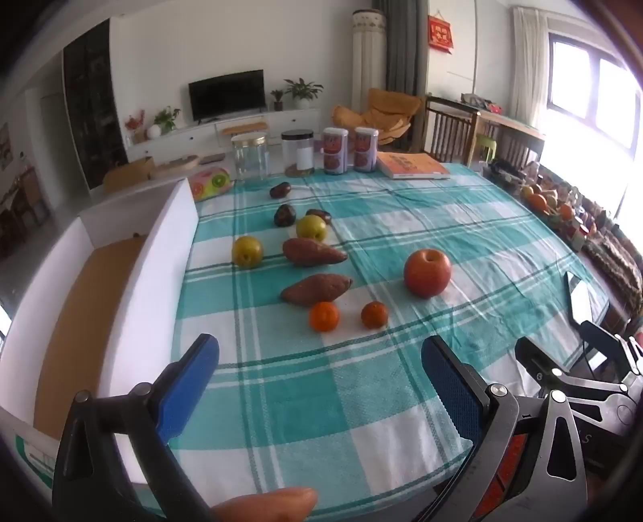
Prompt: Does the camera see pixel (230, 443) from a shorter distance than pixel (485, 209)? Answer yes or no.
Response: Yes

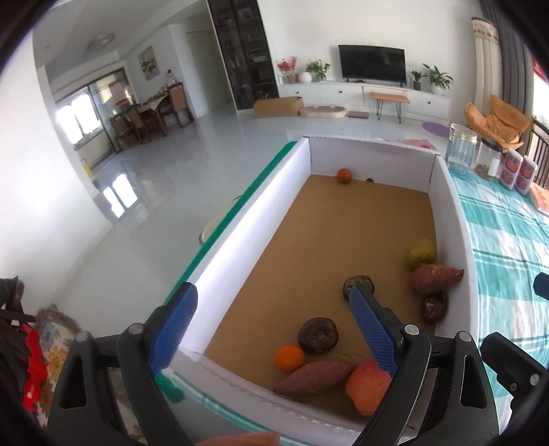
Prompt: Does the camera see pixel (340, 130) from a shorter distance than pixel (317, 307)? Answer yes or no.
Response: No

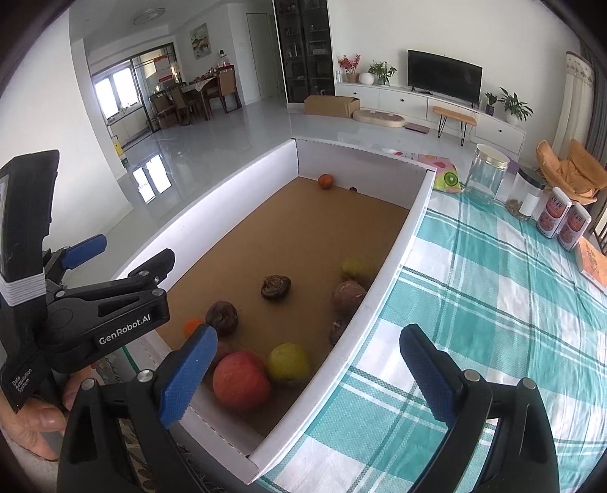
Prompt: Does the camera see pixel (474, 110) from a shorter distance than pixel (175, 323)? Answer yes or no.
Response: No

